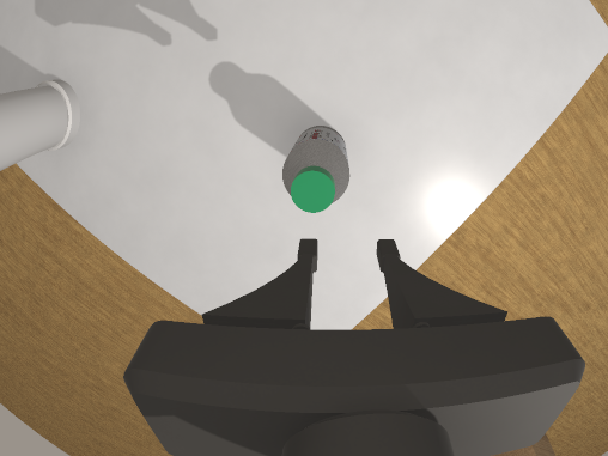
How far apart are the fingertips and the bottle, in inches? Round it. 3 inches
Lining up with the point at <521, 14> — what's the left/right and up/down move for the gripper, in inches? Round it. Right 8 inches and up 6 inches
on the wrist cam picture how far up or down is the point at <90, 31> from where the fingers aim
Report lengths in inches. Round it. Up 6 inches
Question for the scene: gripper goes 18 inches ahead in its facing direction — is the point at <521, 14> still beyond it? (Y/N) N
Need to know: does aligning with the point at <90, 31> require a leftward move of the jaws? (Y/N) Y
